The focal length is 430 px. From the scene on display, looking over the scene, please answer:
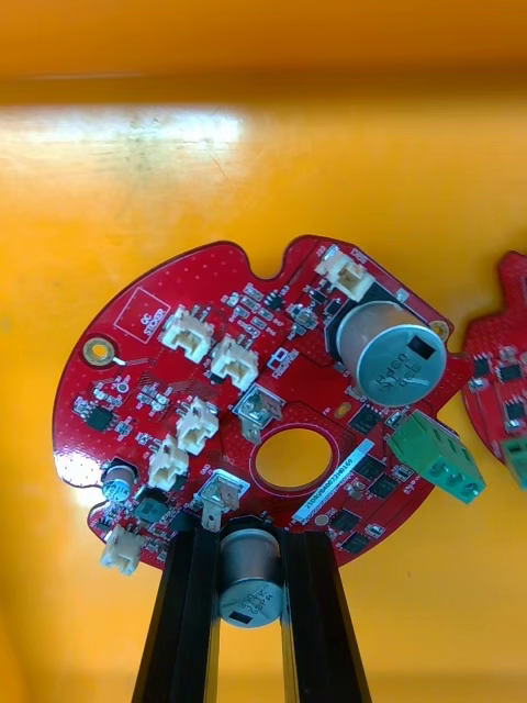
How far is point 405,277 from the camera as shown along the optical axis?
0.120 m

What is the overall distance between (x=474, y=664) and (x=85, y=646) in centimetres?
16.5

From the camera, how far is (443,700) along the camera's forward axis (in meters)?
0.189

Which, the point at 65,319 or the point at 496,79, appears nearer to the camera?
the point at 496,79

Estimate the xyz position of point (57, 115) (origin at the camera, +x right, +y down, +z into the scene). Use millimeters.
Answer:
(-49, -56, 107)

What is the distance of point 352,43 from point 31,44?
0.251 feet

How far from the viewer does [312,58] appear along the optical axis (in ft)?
0.334

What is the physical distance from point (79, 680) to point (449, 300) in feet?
0.722

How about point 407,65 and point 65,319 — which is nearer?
point 407,65

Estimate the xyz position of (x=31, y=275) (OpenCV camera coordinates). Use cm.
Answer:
(-6.2, -1.8, 12.1)

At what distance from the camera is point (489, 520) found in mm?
151

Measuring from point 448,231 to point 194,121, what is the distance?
72 mm

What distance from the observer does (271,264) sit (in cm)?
11.8

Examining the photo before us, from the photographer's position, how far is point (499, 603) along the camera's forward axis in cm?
16.6

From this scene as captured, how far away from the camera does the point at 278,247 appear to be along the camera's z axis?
0.384ft

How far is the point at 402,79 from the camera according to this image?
0.103 metres

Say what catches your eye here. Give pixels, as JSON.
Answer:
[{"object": "round red circuit board", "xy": [265, 405]}]
